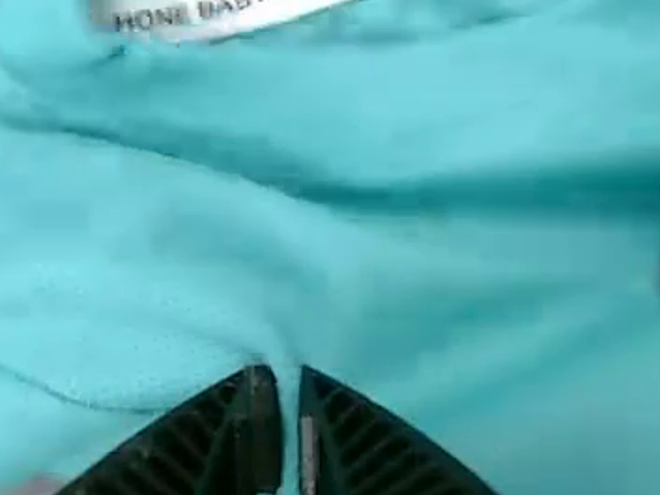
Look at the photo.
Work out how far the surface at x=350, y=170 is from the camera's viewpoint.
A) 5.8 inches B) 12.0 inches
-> A) 5.8 inches
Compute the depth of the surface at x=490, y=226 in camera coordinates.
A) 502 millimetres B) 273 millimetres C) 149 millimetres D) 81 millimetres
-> C) 149 millimetres
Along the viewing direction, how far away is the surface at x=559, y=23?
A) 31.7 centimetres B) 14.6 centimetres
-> B) 14.6 centimetres
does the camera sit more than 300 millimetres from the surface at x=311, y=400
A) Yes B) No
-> B) No
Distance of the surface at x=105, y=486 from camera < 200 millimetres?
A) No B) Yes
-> B) Yes
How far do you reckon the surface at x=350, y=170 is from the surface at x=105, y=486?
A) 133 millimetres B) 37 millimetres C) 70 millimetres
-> C) 70 millimetres
